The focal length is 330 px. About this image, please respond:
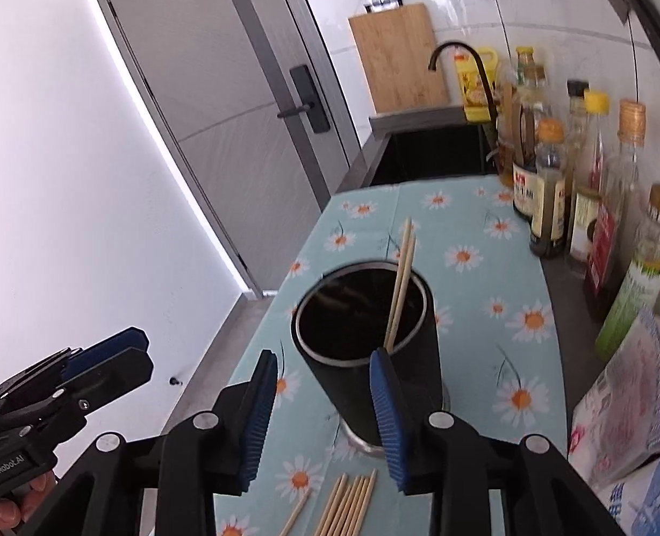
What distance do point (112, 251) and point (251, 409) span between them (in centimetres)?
147.1

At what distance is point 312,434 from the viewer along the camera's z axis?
0.33 metres

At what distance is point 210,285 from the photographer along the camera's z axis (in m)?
1.77

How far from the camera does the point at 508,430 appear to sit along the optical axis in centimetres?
26.1

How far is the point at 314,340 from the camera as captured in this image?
0.26m

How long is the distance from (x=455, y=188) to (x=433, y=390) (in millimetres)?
487

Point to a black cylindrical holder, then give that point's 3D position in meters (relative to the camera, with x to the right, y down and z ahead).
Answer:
(344, 384), at (0.010, 0.079, 0.215)

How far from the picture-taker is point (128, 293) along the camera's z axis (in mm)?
1289

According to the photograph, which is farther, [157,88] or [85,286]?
[157,88]

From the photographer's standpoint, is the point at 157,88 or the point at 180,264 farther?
the point at 180,264

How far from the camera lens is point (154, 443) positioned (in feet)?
0.23

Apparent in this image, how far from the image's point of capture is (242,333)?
5.886ft

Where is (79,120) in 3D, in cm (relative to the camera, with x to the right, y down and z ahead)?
(-106.6, -64.8, 100.5)

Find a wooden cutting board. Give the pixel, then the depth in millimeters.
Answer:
(400, 62), 900 millimeters

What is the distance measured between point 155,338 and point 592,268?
1.63 m

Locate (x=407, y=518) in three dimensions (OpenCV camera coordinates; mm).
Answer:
(72, 226, 230)

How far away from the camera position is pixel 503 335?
0.35m

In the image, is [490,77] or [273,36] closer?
[490,77]

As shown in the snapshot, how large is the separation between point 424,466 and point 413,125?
1099mm

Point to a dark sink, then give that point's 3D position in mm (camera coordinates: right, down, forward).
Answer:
(432, 158), at (342, -366, 1024)
